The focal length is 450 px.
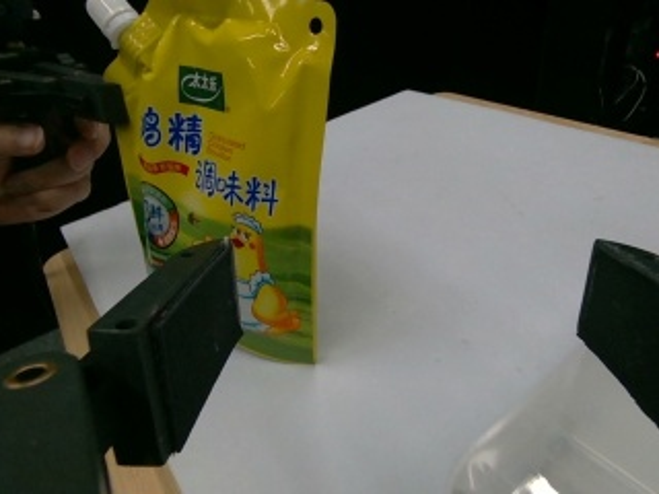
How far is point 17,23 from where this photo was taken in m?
0.311

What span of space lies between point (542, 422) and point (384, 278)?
16.6 centimetres

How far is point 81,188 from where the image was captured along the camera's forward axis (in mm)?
353

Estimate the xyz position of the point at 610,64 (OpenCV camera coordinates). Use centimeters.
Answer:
(100.2, -65.2, 150.2)

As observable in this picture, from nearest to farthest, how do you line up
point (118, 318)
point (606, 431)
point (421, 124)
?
point (118, 318), point (606, 431), point (421, 124)

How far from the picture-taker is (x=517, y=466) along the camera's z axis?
18.8 centimetres

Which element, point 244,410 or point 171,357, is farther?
point 244,410

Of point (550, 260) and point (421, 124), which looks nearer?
point (550, 260)

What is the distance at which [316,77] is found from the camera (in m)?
0.206

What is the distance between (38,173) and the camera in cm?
32.8

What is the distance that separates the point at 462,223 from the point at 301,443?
22.3 centimetres

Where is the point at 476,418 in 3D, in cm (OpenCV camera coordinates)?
(7.8, 9.1, 23.1)

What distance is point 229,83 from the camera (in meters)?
0.225

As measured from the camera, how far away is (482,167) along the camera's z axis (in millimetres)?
445

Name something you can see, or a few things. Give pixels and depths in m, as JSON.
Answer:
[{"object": "pouch", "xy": [227, 155], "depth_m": 0.240}]

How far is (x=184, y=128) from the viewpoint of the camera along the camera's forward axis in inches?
9.81

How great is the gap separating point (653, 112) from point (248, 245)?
6.537ft

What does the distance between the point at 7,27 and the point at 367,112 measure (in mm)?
416
